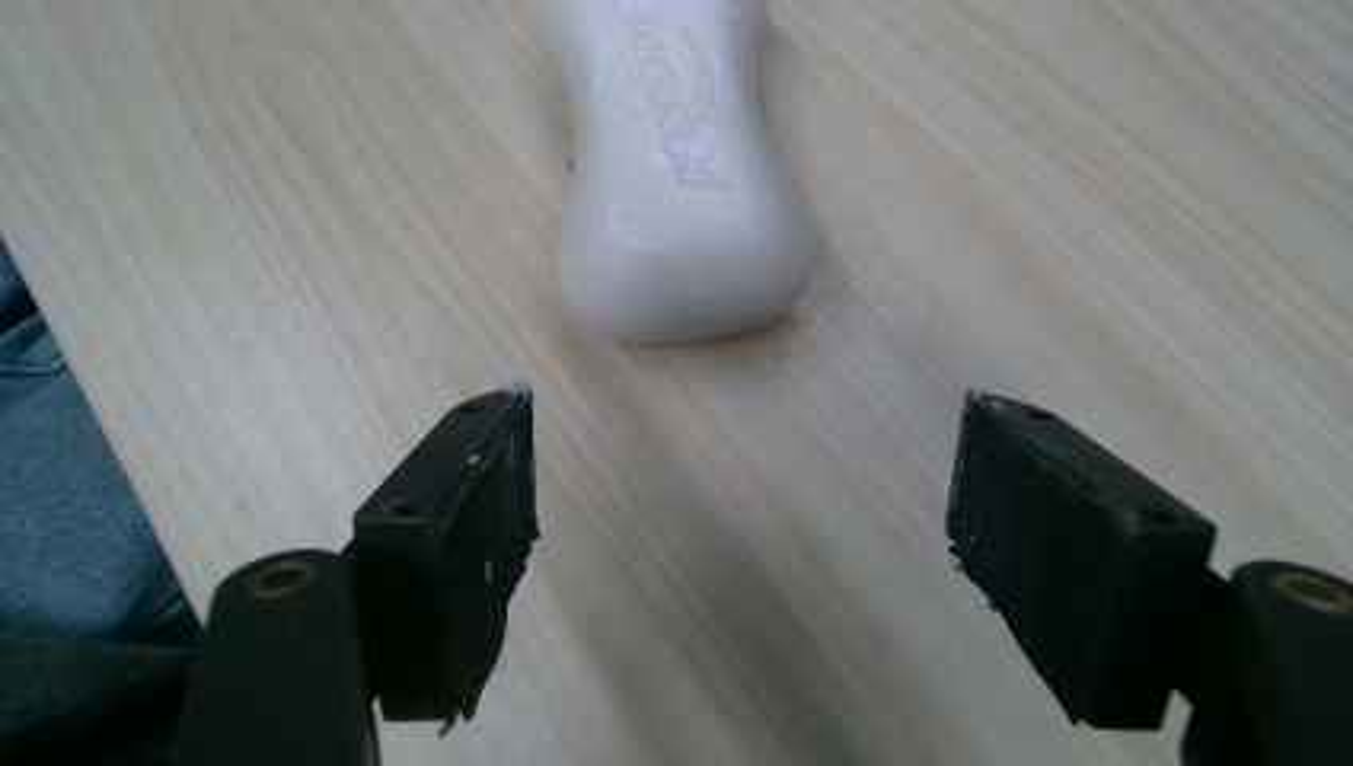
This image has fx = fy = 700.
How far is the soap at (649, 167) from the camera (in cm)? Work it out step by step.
Actual size ~ 4.1 cm
Endpoints: (569, 173), (776, 160)
Apparent size = sqrt((776 - 569)**2 + (173 - 160)**2) = 207 px
Distance from the camera = focal length * actual size / apparent size = 700 * 4.1 / 207 = 13.9 cm
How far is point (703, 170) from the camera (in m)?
0.129
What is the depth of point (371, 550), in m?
0.066
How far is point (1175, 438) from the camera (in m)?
0.145
